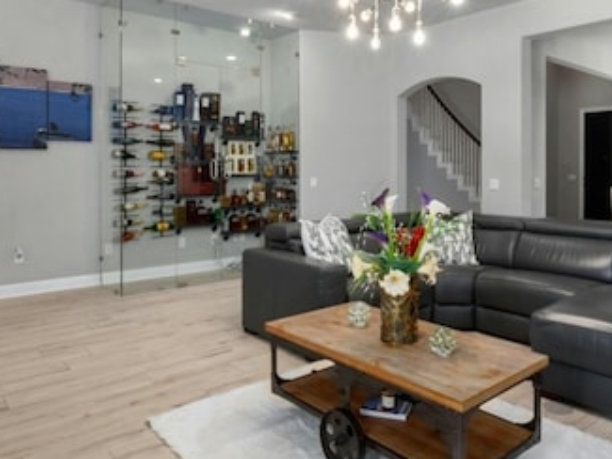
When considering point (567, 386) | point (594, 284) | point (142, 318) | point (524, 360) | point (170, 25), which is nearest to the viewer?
point (524, 360)

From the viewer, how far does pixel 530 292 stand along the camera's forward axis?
12.1 feet

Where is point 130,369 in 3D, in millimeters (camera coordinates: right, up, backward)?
(-1112, -897, -3798)

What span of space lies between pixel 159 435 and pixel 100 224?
391cm

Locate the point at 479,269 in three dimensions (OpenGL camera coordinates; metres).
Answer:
(1.37, -0.31, -4.20)

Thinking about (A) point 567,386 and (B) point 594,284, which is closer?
(A) point 567,386

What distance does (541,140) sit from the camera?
597 centimetres

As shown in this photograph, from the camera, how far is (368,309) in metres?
2.83

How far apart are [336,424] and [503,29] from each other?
189 inches

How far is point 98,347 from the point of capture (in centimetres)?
428

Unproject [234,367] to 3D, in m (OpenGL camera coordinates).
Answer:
(-0.44, -0.89, -3.74)

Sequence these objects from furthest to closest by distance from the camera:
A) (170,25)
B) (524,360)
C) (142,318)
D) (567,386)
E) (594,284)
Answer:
(170,25) > (142,318) > (594,284) > (567,386) > (524,360)

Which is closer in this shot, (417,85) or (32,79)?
(32,79)

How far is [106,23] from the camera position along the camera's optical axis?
602cm

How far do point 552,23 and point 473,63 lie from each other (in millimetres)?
1053

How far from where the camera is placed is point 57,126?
19.5 ft

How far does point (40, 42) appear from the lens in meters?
5.80

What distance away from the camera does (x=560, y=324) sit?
2.88 m

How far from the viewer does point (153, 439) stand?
9.39ft

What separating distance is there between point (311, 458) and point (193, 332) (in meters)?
2.22

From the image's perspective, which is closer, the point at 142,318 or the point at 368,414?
the point at 368,414

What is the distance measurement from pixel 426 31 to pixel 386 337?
5144 millimetres

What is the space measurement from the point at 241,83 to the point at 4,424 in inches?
183
